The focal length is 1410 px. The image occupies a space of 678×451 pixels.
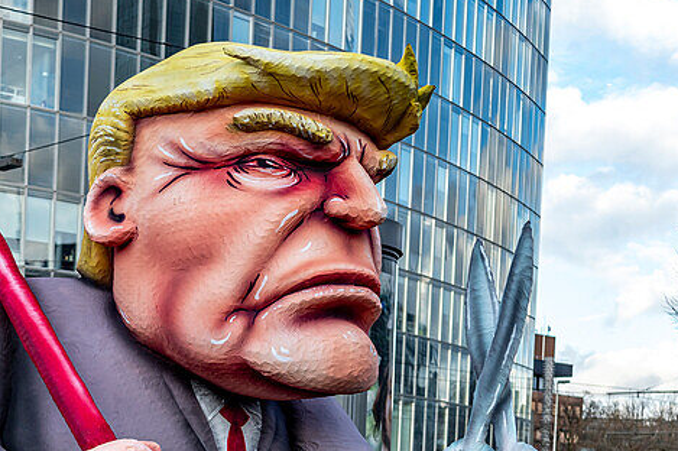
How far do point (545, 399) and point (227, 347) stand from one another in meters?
51.4

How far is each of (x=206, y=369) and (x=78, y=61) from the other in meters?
22.8

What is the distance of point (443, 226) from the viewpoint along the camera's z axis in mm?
33746

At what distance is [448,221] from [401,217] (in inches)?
92.4

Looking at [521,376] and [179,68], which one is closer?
[179,68]

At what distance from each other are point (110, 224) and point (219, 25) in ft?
80.1

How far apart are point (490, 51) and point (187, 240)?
33251mm

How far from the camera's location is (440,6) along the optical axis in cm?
3337

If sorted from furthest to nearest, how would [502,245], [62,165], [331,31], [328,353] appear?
[502,245] → [331,31] → [62,165] → [328,353]

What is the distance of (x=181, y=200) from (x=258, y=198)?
19 cm

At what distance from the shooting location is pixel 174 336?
10.7 ft

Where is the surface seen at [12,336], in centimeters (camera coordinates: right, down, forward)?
(-78, 26, 332)

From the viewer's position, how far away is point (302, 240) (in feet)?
10.5

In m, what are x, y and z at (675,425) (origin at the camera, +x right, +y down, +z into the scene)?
(14.46, 8.62, 61.06)

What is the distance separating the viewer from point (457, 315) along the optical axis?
35.8 m

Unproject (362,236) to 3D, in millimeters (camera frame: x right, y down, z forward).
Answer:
(54, 26, 3348)

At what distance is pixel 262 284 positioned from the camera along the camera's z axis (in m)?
3.19

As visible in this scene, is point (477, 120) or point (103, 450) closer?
point (103, 450)

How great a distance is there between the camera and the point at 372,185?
3.40 metres

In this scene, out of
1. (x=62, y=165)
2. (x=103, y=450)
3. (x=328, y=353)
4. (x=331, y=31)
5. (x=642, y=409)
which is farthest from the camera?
(x=642, y=409)

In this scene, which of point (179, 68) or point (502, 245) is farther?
point (502, 245)

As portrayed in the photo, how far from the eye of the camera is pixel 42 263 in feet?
80.4

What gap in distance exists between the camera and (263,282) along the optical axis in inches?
126
